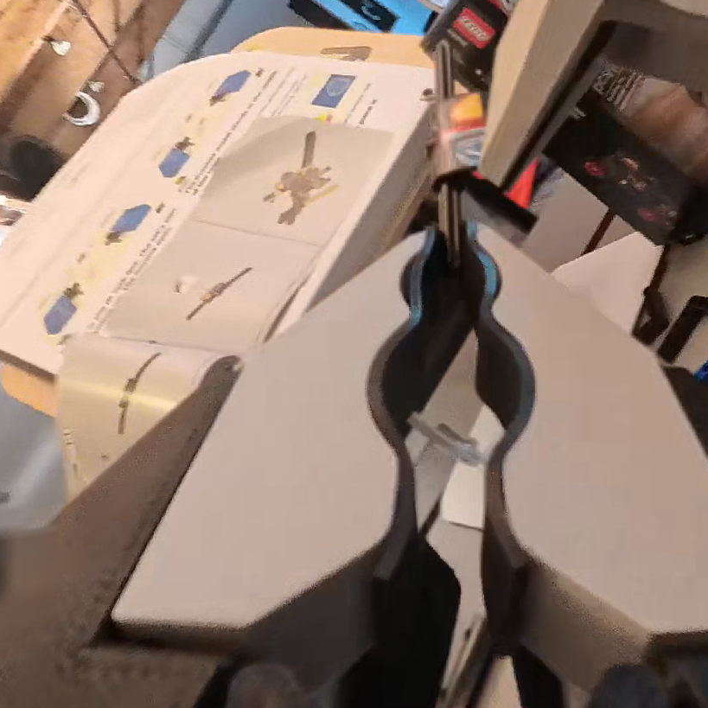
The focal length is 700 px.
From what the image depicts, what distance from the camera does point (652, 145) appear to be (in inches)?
13.65

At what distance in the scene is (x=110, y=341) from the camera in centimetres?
42.4

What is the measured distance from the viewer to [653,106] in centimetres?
34.4

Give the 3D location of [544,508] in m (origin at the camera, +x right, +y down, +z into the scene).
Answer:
(0.021, 0.016, 0.074)

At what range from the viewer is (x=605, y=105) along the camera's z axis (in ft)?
1.116

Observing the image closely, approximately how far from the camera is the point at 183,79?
0.591 meters

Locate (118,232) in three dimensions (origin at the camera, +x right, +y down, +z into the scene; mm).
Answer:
(-157, -86, 504)

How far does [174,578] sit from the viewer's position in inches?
2.87

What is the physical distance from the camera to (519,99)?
130mm

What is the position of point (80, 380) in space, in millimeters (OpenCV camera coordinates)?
(-147, 12, 413)

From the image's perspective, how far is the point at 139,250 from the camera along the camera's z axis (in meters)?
0.485

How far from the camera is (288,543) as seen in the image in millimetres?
74
